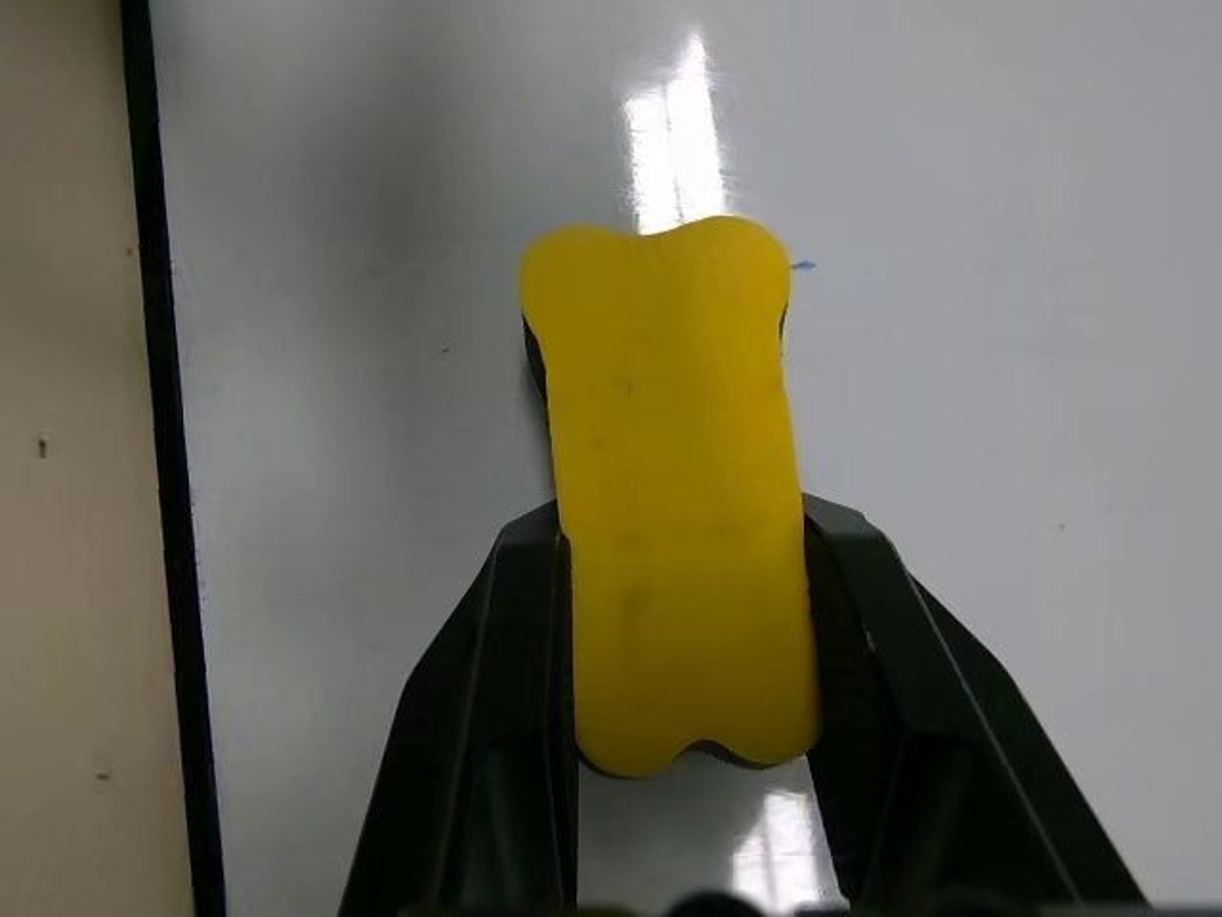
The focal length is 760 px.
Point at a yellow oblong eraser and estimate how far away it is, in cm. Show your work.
Pixel: (655, 329)
Endpoints: (652, 235), (685, 748)
Size in pixels = √((685 - 652)² + (748 - 235)²) = 514 px
Actual size ≈ 6.1 cm
Depth = focal length × actual size / size in pixels = 760 × 6.1 / 514 = 9.0 cm
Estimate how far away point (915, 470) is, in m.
0.12
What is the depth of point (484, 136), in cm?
12.3
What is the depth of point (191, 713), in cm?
11.0
